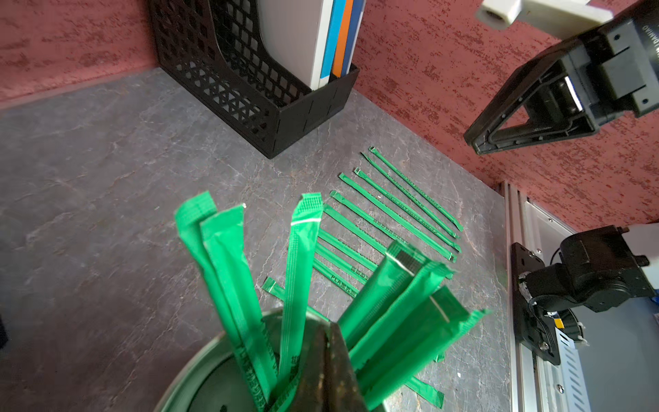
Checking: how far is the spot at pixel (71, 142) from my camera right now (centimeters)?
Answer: 28.1
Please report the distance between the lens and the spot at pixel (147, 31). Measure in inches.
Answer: 14.9
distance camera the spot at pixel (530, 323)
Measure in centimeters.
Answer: 37.2
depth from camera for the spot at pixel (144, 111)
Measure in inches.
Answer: 13.5
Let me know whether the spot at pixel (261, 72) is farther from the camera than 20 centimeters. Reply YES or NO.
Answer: YES
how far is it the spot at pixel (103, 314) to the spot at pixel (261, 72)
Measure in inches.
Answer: 14.6
